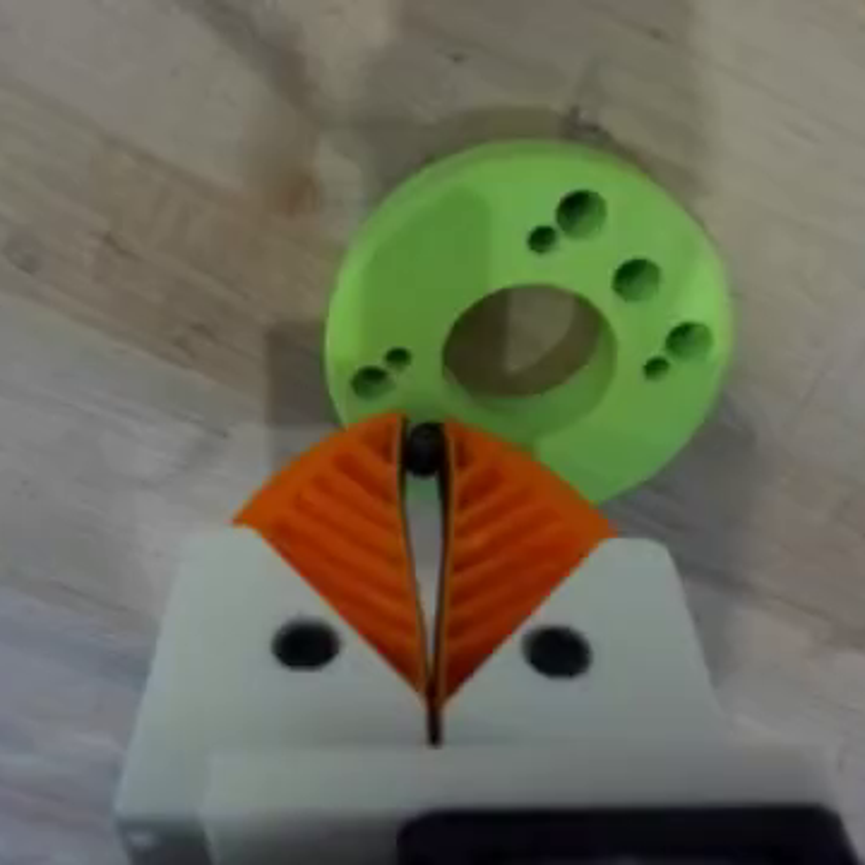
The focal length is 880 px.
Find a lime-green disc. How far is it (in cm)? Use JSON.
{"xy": [392, 296], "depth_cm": 18.2}
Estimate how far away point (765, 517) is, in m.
0.237
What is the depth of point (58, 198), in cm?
19.1
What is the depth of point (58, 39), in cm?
17.4
